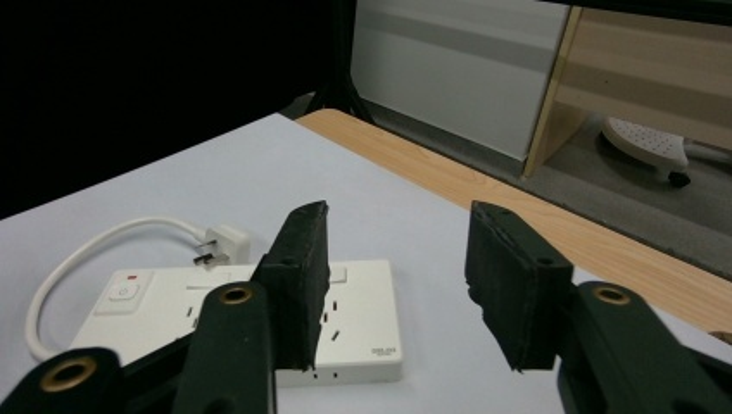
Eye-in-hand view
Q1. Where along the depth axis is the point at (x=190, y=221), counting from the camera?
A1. roughly 36.8 cm

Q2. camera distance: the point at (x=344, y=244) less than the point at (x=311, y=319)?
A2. no

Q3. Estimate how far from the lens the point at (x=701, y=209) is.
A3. roughly 130.1 cm

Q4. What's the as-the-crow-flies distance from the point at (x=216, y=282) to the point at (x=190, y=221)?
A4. roughly 11.8 cm

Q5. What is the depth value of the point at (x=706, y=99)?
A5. roughly 101.6 cm

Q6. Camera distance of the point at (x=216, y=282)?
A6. roughly 27.7 cm

